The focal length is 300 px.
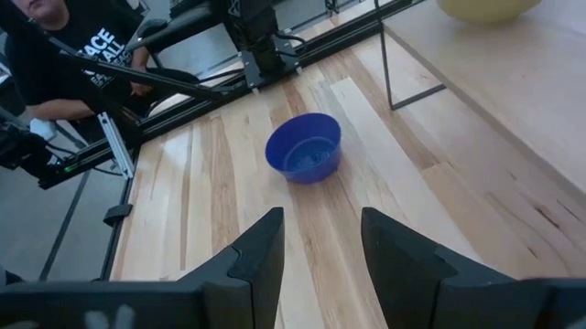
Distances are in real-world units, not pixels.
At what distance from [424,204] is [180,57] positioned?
2.57m

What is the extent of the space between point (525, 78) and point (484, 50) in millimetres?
52

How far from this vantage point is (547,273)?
0.27 metres

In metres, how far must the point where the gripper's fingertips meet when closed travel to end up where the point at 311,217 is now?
0.30

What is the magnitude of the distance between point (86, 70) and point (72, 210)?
2067 mm

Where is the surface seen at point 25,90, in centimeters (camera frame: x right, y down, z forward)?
(-106.7, -29.9, 117.0)

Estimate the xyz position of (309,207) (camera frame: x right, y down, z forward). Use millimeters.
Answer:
(21, 58, 415)

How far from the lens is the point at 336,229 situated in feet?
1.24

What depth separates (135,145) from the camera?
27.56 inches

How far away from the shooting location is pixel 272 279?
81 millimetres

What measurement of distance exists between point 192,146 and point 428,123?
451mm

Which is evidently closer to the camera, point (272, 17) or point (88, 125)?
point (272, 17)

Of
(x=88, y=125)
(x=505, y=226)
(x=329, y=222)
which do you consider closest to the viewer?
(x=505, y=226)

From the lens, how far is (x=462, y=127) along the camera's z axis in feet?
1.33

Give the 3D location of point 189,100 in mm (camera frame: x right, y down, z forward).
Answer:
(-248, -157, 706)

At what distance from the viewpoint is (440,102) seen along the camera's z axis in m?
0.45

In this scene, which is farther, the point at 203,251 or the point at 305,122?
the point at 305,122

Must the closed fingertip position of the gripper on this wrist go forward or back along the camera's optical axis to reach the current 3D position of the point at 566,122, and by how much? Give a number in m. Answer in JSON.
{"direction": "forward", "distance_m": 0.090}

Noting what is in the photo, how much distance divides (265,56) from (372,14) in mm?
264

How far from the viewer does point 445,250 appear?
0.236ft

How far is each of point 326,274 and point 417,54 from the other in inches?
10.32

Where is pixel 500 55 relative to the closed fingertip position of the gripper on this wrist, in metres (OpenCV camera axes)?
(0.172, -0.117, 0.152)

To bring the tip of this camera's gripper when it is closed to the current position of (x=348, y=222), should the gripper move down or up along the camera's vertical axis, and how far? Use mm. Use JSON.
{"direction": "down", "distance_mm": 53}

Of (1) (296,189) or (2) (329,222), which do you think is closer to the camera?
(2) (329,222)

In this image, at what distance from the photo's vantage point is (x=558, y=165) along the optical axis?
0.598ft

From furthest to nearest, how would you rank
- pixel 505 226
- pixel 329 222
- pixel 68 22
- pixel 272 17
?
pixel 68 22, pixel 272 17, pixel 329 222, pixel 505 226

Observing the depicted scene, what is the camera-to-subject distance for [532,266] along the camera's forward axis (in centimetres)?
27.8
